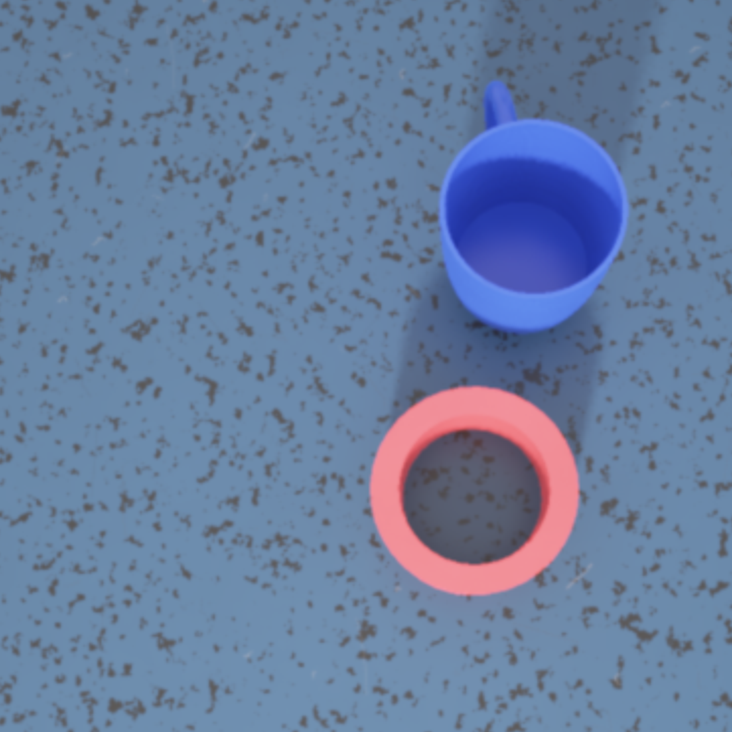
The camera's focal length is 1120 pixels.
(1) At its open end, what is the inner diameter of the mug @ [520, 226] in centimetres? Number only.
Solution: 8.6
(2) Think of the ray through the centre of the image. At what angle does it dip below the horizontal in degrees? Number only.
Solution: 77
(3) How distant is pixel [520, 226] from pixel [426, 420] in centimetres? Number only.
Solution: 13.7
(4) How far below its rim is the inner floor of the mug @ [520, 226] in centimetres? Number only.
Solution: 9.3
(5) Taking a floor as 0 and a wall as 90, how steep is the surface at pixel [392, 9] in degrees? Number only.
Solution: 0
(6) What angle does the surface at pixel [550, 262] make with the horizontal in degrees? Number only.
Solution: 0
